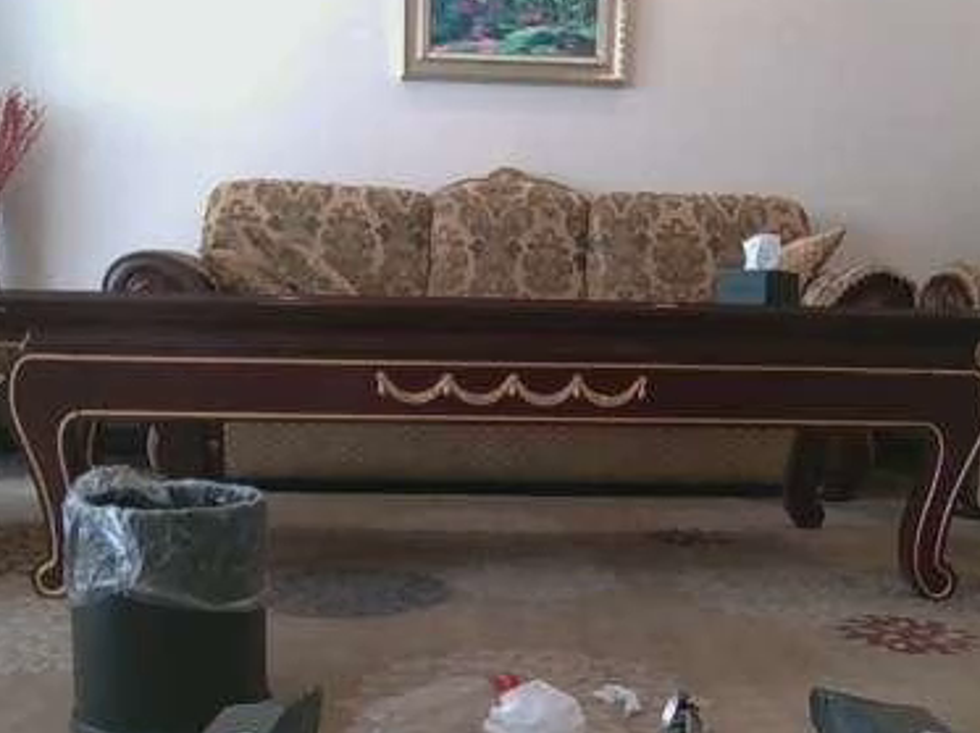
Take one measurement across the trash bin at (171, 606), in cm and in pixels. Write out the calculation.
Physical span: about 19.8 cm
Endpoints: (73, 608), (262, 606)
Apparent span = sqrt((262 - 73)^2 + (608 - 606)^2) = 189 px
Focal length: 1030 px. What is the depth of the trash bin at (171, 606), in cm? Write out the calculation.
Depth = focal length * physical span / apparent span = 1030 * 19.8 / 189 = 107.9 cm
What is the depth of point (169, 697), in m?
1.10
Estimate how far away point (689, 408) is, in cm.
173.7
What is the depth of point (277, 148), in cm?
365.0
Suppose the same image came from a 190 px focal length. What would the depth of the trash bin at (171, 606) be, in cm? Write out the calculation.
Depth = focal length * physical span / apparent span = 190 * 19.8 / 189 = 19.9 cm
